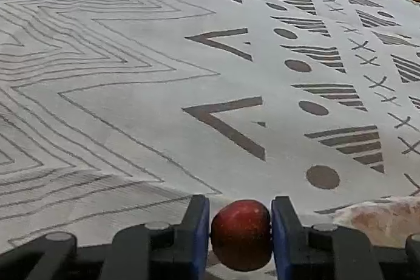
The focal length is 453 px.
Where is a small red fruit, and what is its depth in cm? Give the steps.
Pixel: (242, 234)
Endpoints: (241, 199), (241, 271)
Apparent size = 271 - 199 = 72 px
Physical size ≈ 2.2 cm
Distance = focal length · physical size / apparent size = 453 · 2.2 / 72 = 13.8 cm
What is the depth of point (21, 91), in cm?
21.0
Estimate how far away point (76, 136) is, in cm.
20.0
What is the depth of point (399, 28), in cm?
42.7
